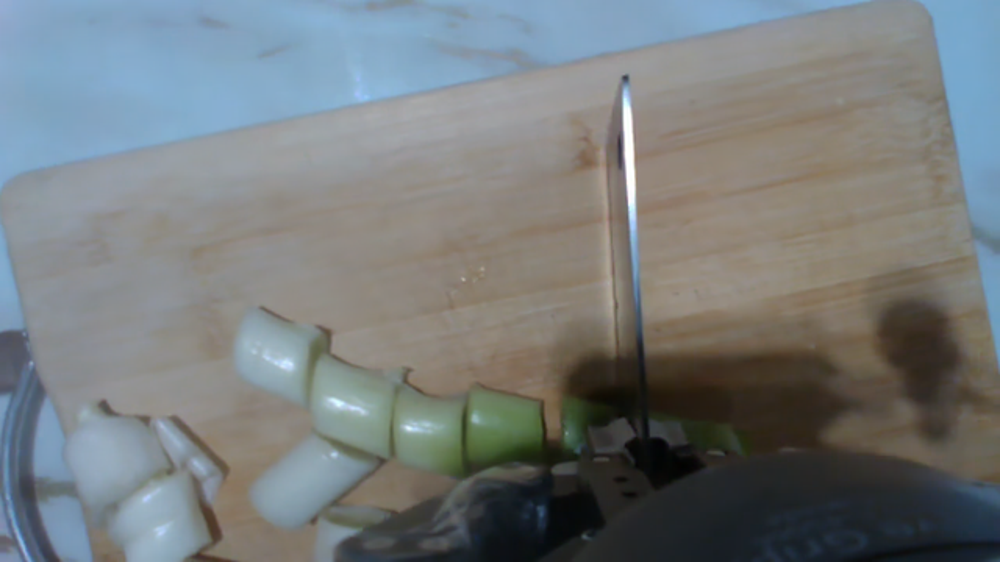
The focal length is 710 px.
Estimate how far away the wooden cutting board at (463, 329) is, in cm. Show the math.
Physical span ~ 32.9 cm
Opposite edges: (57, 408), (968, 233)
Apparent span = sqrt((968 - 57)**2 + (408 - 233)**2) = 928 px
Distance = focal length * physical span / apparent span = 710 * 32.9 / 928 = 25.2 cm
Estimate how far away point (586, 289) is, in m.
0.252
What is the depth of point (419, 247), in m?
0.250
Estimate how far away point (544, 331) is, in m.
0.252
